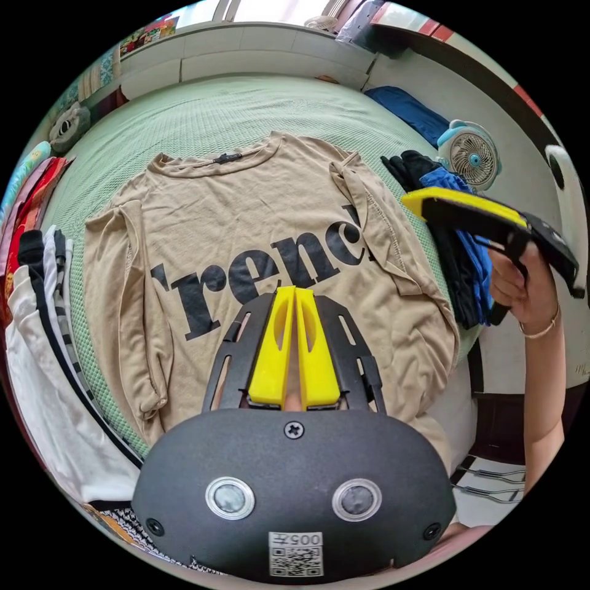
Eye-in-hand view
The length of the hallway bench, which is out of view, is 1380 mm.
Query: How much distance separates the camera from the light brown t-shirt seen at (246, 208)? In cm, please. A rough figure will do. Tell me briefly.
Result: It's about 23 centimeters away.
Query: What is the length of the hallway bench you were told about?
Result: 1380 mm
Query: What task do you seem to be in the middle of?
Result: Folding clothes
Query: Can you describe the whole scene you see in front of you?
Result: A beige shirt with large black lettering is spread out on a bed with a pale green cover, with other clothes stacked to the left and right. A small fan stands towards the back right, and a person's hand on the right holds a black and yellow gripper. Another black and yellow gripper is in the foreground, pointing at the shirt.
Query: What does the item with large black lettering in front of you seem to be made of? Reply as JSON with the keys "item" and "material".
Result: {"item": "shirt with black lettering", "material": "fabric"}
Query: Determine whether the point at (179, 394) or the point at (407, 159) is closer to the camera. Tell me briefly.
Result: It's the point at (179, 394).
